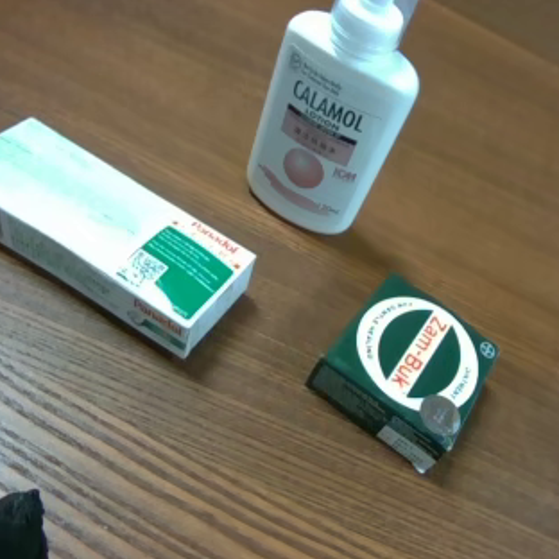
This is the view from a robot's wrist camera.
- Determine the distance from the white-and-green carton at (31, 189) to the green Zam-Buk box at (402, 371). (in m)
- around 0.167 m
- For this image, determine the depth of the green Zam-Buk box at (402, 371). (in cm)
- around 24.0 cm
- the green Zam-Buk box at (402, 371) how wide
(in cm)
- around 6.1 cm
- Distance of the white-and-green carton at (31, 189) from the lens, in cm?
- around 23.2 cm
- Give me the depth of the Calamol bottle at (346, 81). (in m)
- around 0.239 m
